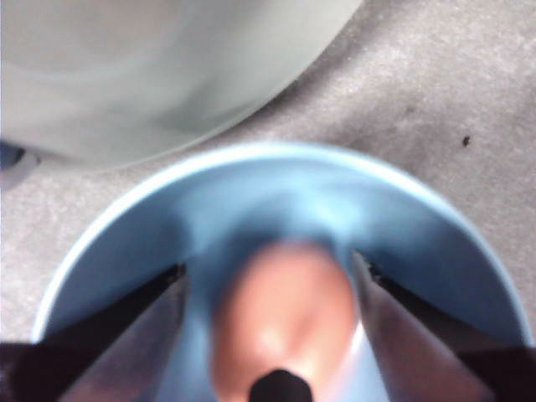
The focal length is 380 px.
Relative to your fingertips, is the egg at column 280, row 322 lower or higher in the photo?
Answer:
lower
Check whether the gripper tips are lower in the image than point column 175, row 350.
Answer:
no
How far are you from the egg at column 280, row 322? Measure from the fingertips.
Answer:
2.5 centimeters
